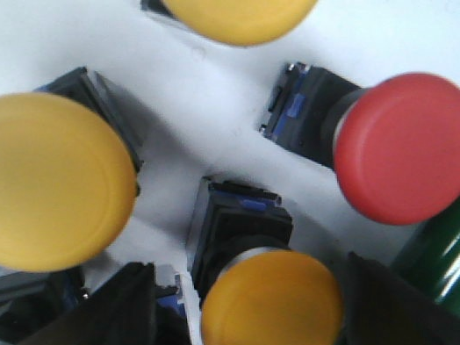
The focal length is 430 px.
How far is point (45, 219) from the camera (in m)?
0.090
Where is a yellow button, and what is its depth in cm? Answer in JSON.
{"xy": [53, 176], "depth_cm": 8.8}
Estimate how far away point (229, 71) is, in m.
0.164
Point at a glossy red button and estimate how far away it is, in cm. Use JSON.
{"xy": [408, 147], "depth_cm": 10.4}
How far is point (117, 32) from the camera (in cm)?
15.1
